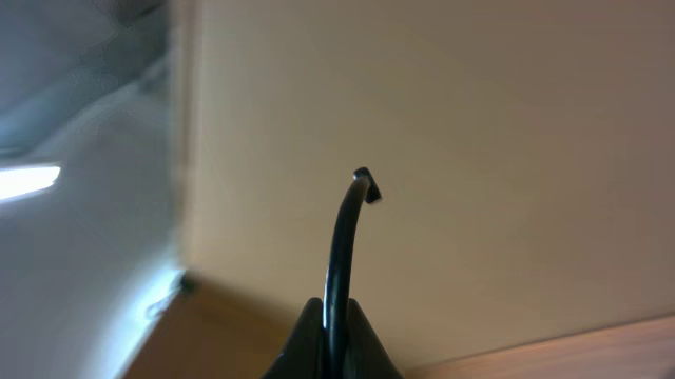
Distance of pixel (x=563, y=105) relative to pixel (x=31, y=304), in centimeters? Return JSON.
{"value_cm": 251.6}
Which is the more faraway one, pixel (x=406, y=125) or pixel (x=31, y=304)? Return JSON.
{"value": "pixel (x=31, y=304)"}
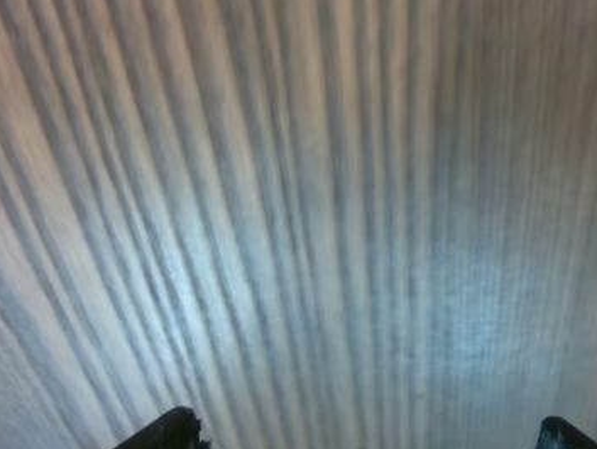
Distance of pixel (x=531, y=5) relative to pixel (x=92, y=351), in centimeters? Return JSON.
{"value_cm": 16.3}
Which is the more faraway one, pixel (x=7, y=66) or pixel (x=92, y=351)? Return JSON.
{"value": "pixel (x=92, y=351)"}
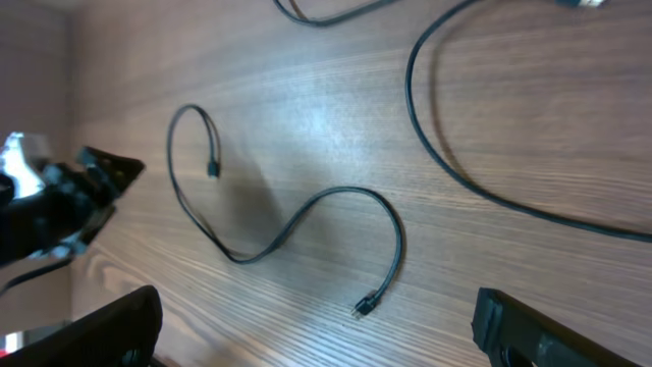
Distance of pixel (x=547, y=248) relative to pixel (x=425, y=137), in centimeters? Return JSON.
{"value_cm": 13.7}
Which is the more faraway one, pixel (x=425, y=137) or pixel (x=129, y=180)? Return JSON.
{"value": "pixel (x=129, y=180)"}
